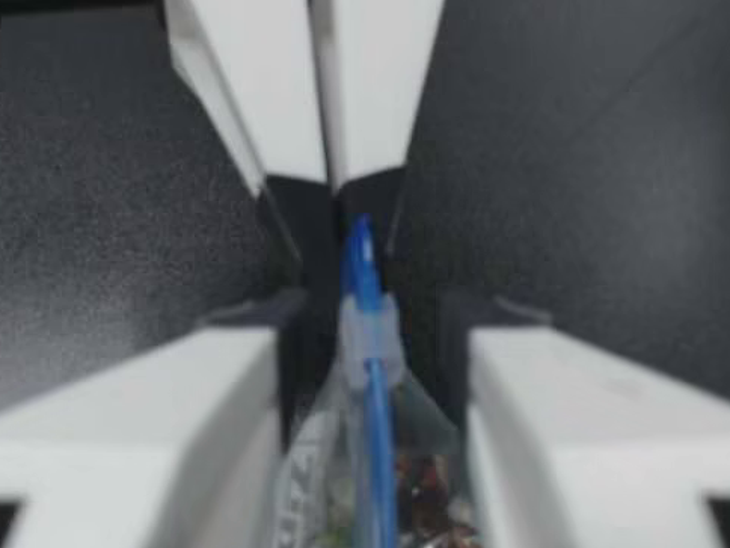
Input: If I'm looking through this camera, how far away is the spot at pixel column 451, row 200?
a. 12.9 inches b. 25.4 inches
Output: a
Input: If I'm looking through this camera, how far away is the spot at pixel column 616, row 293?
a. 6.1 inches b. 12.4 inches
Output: b
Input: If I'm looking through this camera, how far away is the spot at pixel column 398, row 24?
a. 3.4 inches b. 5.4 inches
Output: b
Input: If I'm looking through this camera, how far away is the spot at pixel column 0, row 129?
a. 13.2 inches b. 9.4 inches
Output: a
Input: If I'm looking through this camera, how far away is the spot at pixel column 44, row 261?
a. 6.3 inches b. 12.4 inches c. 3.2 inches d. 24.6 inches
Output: b
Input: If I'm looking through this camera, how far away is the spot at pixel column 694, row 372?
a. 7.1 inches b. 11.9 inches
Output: b
